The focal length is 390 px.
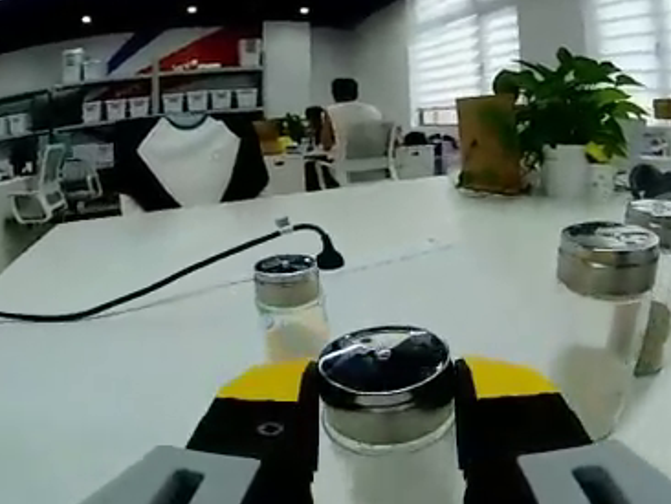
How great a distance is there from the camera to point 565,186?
0.76m

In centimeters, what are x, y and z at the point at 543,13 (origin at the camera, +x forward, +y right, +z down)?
(212.2, 150.0, -172.2)

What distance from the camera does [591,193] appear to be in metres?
0.73

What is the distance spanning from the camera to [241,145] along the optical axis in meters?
1.12

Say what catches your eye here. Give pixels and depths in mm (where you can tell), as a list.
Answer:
- potted plant (565, 114): 703 mm
- white counter (66, 396)
- seasoning bottle (384, 426): 104 mm

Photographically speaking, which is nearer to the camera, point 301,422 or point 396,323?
point 301,422

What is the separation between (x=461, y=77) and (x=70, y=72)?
461.7 cm

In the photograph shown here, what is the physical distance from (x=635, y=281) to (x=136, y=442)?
29.1 cm

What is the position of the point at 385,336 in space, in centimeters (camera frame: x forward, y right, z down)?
(13.5, 1.7, 3.0)

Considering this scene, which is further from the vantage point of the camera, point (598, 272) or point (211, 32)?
point (211, 32)

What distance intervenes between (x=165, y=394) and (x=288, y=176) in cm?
261.4

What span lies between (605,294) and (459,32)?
377.4 centimetres

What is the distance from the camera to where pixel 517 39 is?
2.44 meters

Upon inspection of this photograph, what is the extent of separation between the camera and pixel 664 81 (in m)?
1.48

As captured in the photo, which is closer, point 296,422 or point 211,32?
point 296,422

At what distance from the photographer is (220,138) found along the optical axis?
1.10m

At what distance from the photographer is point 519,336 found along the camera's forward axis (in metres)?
0.29

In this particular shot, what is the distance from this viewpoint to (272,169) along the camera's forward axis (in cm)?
269.9
